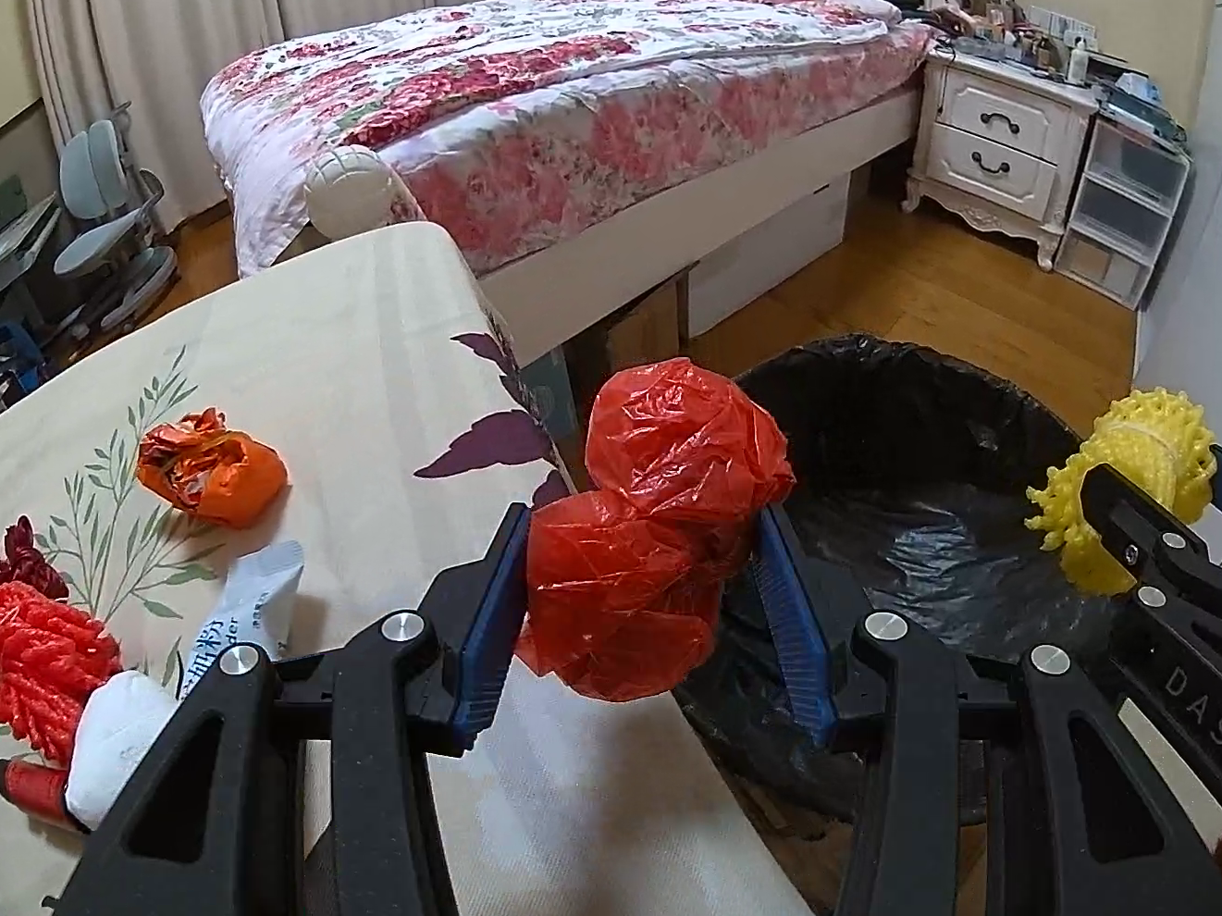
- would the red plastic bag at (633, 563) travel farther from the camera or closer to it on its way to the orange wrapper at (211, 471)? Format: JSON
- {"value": "farther"}
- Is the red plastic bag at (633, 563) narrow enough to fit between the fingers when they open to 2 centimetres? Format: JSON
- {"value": false}
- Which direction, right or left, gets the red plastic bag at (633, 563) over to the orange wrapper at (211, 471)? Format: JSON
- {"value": "left"}
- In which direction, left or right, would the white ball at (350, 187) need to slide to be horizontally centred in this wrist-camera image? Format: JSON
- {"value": "right"}
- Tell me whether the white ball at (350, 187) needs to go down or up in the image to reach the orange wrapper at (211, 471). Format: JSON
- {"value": "down"}
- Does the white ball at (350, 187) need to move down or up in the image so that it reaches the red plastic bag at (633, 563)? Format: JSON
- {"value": "down"}
